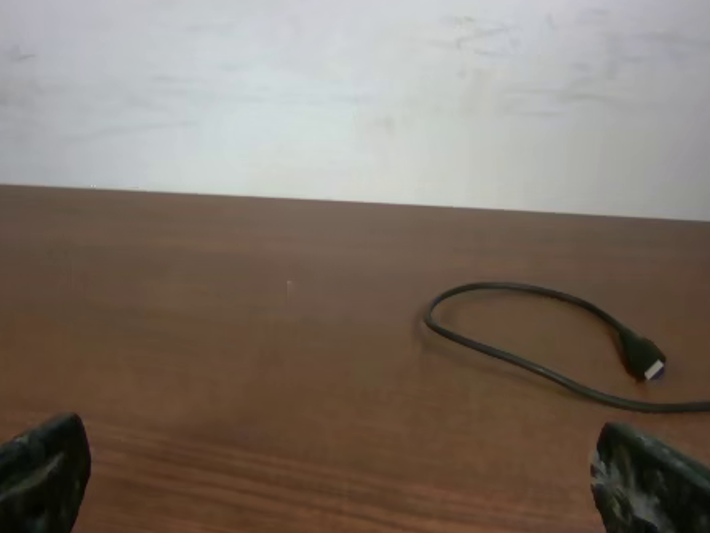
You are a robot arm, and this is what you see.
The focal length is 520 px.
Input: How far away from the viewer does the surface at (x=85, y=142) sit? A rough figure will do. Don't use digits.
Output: Sixty-seven centimetres.
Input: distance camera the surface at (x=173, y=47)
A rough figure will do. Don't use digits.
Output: Fifty-nine centimetres.
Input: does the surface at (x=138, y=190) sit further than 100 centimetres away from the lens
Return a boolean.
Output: False
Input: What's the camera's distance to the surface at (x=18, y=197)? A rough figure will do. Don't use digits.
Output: Sixty-eight centimetres.
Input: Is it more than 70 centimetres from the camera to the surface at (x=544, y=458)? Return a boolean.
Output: False
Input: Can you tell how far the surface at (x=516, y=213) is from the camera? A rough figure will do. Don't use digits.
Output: Sixty centimetres.
